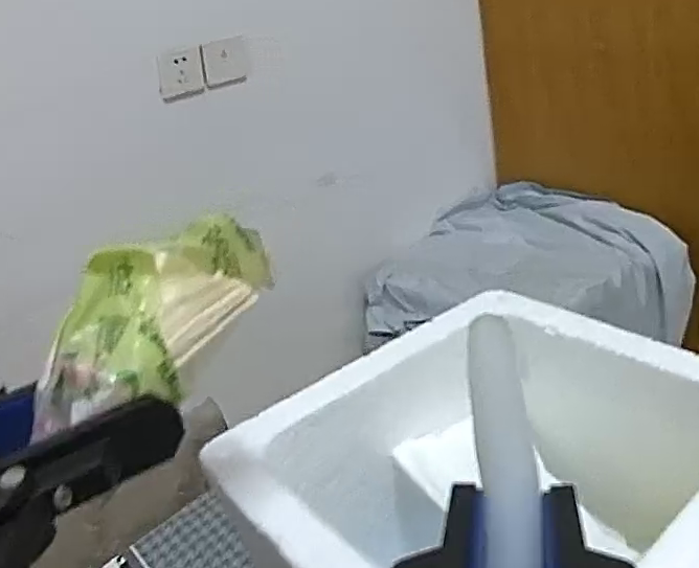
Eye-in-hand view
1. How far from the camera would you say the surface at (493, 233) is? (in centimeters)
Approx. 146.4cm.
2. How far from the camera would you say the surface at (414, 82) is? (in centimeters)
Approx. 141.6cm.
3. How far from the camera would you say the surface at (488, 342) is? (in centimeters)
Approx. 16.8cm.
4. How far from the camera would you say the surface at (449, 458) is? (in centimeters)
Approx. 29.1cm.
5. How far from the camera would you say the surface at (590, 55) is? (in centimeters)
Approx. 130.3cm.
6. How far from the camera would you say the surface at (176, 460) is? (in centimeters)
Approx. 121.7cm.
